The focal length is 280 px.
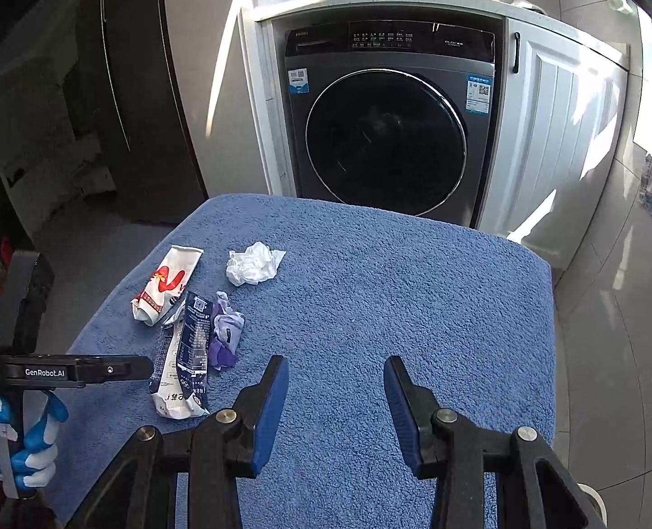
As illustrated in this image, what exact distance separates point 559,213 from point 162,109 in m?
1.536

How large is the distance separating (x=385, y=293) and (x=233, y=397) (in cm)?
18.8

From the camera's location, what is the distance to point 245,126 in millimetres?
805

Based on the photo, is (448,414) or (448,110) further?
(448,110)

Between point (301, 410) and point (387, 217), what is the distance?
0.294 metres

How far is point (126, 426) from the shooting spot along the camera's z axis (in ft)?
0.636

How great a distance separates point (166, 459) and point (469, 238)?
1.302ft

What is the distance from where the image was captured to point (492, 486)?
134mm

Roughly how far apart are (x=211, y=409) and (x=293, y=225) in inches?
10.89

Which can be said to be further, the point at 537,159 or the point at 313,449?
the point at 537,159

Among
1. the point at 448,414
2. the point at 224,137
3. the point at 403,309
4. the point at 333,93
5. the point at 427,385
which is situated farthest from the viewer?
the point at 224,137

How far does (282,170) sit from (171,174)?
628mm

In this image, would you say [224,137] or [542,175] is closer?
[542,175]

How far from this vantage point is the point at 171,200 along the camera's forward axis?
128.9 cm

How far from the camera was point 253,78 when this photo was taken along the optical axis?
2.289 ft

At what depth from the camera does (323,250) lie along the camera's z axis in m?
0.360

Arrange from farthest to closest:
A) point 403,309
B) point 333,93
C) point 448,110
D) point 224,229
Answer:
point 333,93
point 448,110
point 224,229
point 403,309

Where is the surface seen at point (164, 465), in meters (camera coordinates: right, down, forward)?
(-0.048, 0.056, 0.055)

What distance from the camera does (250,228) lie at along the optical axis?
42.1 cm

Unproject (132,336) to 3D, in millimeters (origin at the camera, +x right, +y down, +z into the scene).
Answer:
(-247, 84, 283)

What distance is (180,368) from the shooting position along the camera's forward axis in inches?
8.42

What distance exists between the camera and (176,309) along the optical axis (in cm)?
31.2

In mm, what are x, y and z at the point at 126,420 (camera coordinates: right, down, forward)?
(-210, 153, 200)
